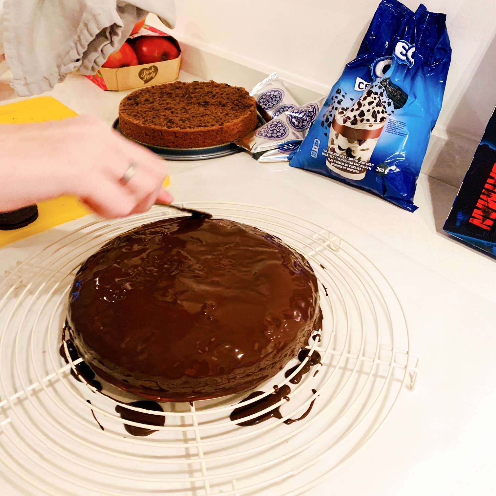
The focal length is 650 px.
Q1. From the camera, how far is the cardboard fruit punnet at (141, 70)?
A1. From the lens, the cardboard fruit punnet at (141, 70) is about 107.0 cm away.

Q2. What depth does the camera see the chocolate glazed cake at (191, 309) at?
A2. From the lens, the chocolate glazed cake at (191, 309) is about 61.8 cm away.

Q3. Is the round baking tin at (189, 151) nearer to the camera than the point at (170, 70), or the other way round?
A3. Of the point at (170, 70) and the round baking tin at (189, 151), the lower depth value goes to the round baking tin at (189, 151).

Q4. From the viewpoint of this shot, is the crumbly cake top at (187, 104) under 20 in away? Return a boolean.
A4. False

